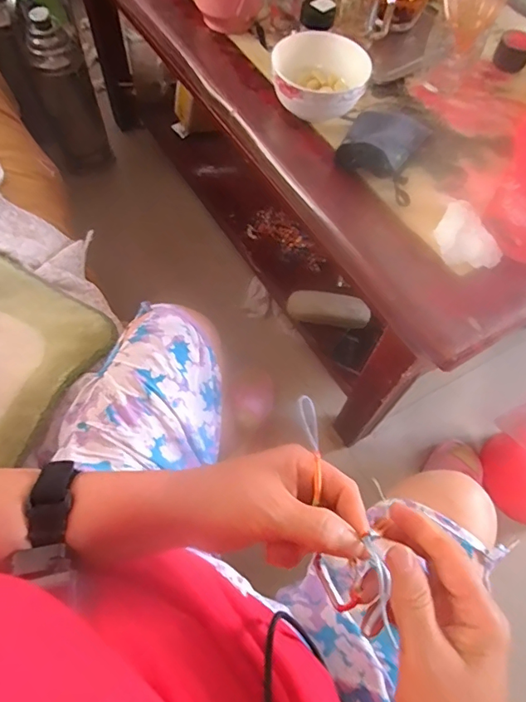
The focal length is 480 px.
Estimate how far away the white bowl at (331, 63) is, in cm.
65.4
